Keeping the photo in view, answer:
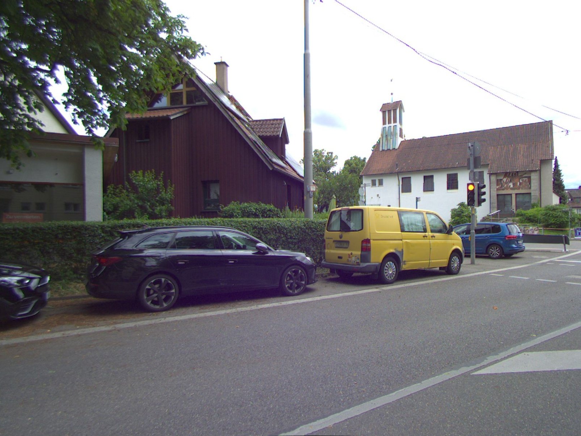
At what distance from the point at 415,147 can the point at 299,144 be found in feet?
151

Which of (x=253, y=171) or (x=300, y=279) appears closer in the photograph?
(x=300, y=279)

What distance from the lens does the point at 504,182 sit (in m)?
42.8

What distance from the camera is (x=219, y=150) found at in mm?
16681

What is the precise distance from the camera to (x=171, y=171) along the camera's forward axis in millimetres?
15938

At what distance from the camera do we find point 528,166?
4073 cm

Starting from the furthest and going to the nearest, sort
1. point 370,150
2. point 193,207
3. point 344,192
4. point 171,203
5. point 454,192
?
point 370,150 → point 454,192 → point 344,192 → point 193,207 → point 171,203

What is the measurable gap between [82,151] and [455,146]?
49.2 metres

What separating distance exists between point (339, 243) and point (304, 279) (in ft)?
6.47

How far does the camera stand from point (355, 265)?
874cm

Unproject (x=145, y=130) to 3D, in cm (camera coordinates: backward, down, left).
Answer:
(-1773, -401, 691)

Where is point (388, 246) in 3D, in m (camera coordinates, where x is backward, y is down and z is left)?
(-9.05, 0.71, -2.53)

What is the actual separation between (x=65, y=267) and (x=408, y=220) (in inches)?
331

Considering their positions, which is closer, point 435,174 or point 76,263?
point 76,263

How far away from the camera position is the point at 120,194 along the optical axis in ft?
49.0

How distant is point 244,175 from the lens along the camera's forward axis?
1636cm

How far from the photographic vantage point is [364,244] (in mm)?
8614

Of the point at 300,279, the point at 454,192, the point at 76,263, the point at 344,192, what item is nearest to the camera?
the point at 300,279

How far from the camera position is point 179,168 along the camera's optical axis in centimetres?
1643

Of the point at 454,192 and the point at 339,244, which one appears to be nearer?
the point at 339,244

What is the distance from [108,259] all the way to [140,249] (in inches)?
19.2

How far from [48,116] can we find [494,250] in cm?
2666

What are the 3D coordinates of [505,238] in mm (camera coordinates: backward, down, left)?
(-15034, 850, -9428)
